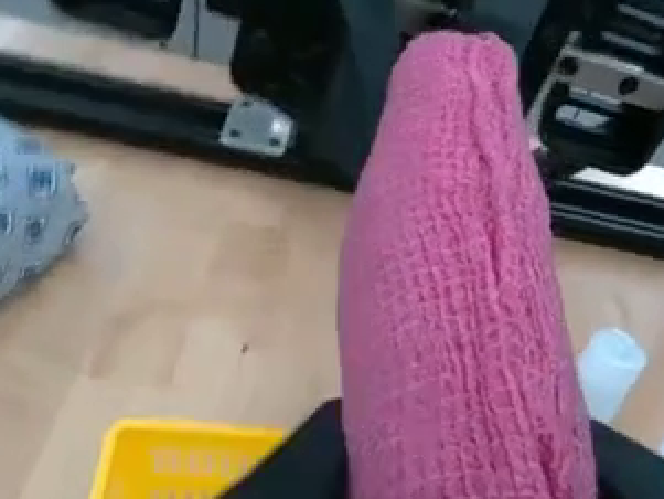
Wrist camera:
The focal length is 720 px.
Operator: I'd like the distance from the camera to the surface at 104,325.
Robot: The depth is 16.1 in.
Operator: Depth of the surface at 455,91 from the viewer?
Robot: I'd estimate 4.2 in.
Operator: How far is the surface at 9,418 from me, looking through this camera?
Robot: Estimated at 13.7 in.
Operator: What's the depth to the surface at 528,49?
Robot: Around 6.6 in.
Operator: Under 20 in from the camera, the surface at 234,466? Return a boolean.
Robot: True
Operator: In three-dimensional space, how far apart are the surface at 455,91 and the surface at 453,354?
Robot: That's roughly 1.8 in.
Operator: Which of the surface at 453,354 and the surface at 658,299 is at the greater distance from the camera?
Robot: I'd go with the surface at 658,299.
Operator: The surface at 528,49 is how far from the surface at 658,299?
Robot: They're about 16.9 in apart.
